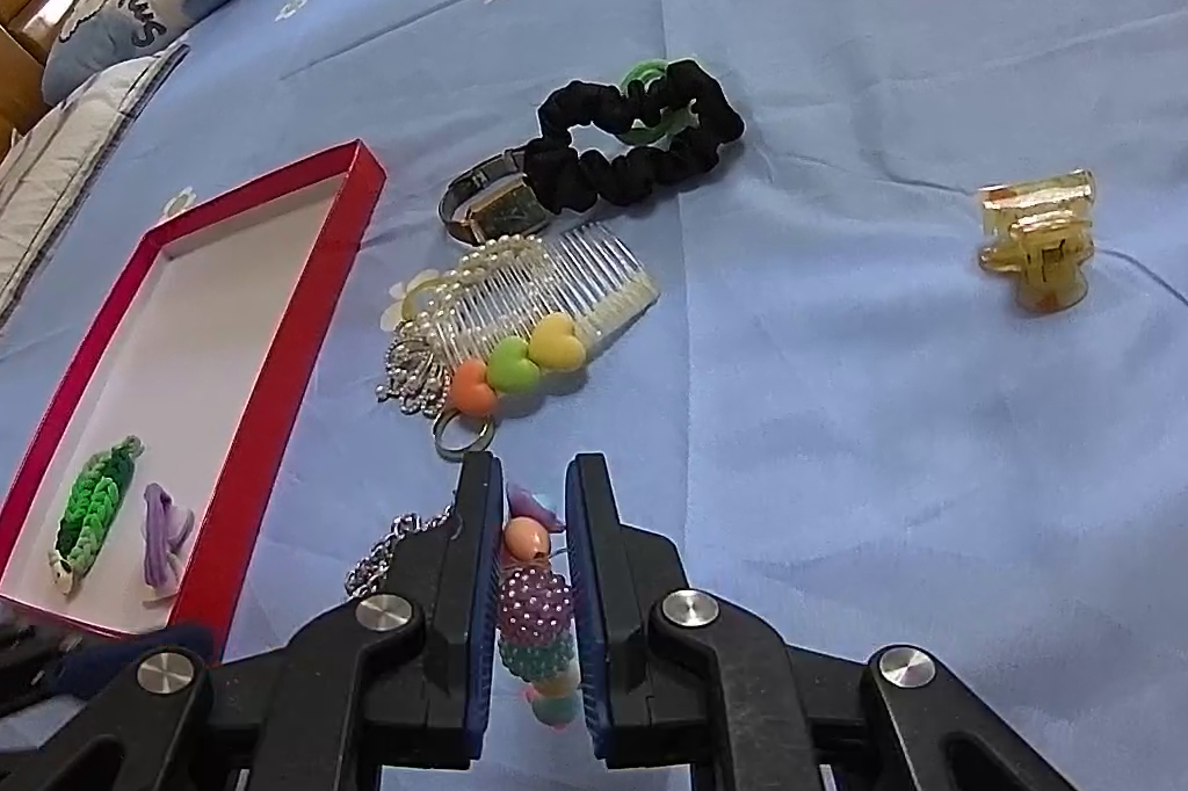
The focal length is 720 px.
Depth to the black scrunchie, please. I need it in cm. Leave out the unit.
28.6
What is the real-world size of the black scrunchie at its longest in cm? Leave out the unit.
9.0
